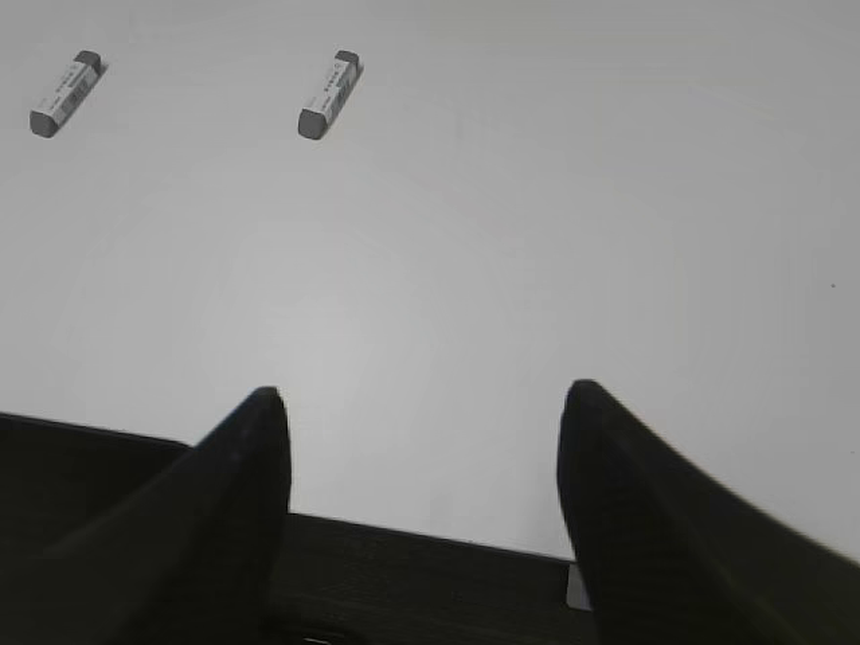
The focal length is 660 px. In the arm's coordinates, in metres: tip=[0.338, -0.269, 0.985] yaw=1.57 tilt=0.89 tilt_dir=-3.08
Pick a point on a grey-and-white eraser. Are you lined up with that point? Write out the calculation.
Grey-and-white eraser: pixel (67, 93)
Going straight down, the gripper lands at: (453, 552)
Gap right in the image ≈ -0.233 m
Gap up in the image ≈ 0.275 m
Image right, in the arm's axes = (cos(yaw), sin(yaw)) = (cos(1.57), sin(1.57)) = (0.001, 1.000)
Image up, in the arm's axes = (-sin(yaw), cos(yaw)) = (-1.000, 0.001)
Move = gap right · image right + gap up · image up = -0.233 · (0.001, 1.000) + 0.275 · (-1.000, 0.001) = (-0.275, -0.233) m
Target = tip + move = (0.338, -0.269) + (-0.275, -0.233) = (0.063, -0.502) m
Distance to move = √((-0.275)² + (-0.233)²) = 0.360 m
Lined up (within 0.02 m)? 0.360 ≥ 0.02, so no
